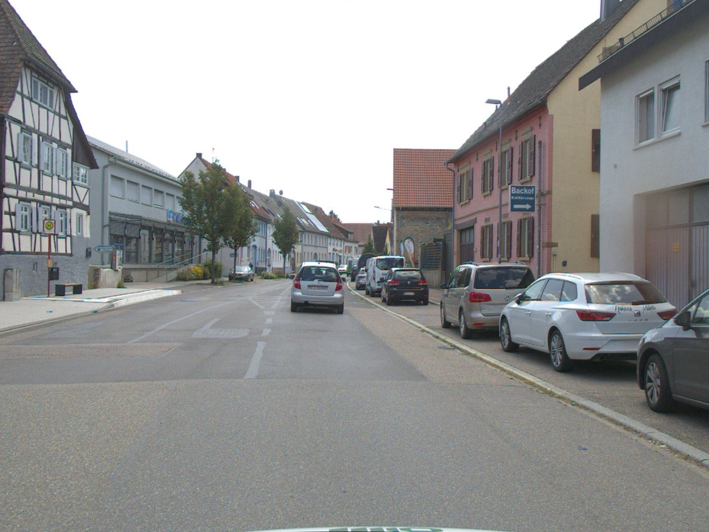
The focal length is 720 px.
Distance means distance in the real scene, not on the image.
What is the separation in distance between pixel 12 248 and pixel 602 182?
2128cm

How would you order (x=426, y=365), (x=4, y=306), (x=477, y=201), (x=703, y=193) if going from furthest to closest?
(x=477, y=201)
(x=4, y=306)
(x=703, y=193)
(x=426, y=365)

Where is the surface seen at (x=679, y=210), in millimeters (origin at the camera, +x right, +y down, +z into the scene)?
(8217, -1346, 18196)

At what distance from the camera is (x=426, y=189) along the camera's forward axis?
7160cm

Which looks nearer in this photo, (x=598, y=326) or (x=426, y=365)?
(x=598, y=326)

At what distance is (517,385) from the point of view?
965 centimetres

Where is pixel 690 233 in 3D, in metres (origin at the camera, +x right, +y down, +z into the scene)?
(8.28, -0.76, 17.69)

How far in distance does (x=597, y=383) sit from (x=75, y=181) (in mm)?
29944

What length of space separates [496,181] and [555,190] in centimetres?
684

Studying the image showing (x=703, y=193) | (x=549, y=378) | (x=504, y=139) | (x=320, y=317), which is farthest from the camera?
(x=504, y=139)

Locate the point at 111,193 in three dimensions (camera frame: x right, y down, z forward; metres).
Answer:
(-16.36, -4.61, 47.86)

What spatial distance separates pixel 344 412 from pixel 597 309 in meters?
4.72

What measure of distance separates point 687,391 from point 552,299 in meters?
4.33

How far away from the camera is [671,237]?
18.6m

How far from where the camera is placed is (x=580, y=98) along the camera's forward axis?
89.0 feet

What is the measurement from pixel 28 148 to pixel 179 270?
2837 cm

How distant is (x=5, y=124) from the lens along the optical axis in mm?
26309

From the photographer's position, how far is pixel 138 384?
8804 mm

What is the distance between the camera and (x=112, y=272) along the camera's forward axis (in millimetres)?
39454

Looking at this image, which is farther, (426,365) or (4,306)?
(4,306)

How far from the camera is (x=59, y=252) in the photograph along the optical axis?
104 ft

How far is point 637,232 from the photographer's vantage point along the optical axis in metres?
19.9

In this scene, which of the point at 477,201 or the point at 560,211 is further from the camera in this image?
the point at 477,201
